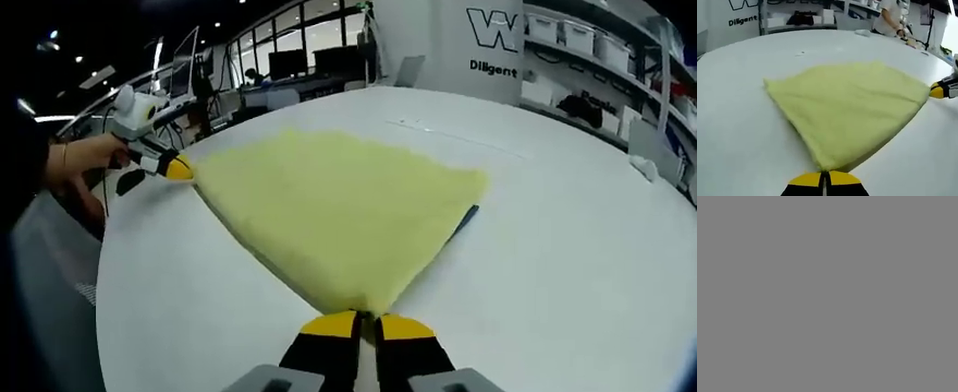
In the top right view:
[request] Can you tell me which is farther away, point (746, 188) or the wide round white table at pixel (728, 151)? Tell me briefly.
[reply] I'd go with the wide round white table at pixel (728, 151).
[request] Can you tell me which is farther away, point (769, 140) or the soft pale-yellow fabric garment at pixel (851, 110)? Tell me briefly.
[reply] I'd go with the soft pale-yellow fabric garment at pixel (851, 110).
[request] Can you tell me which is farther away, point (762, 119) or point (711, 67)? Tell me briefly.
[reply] I'd go with point (711, 67).
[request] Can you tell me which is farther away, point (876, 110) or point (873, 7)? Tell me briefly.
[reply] I'd go with point (873, 7).
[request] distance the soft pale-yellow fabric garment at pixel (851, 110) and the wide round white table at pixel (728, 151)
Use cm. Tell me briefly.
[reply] Just about 17.9 cm.
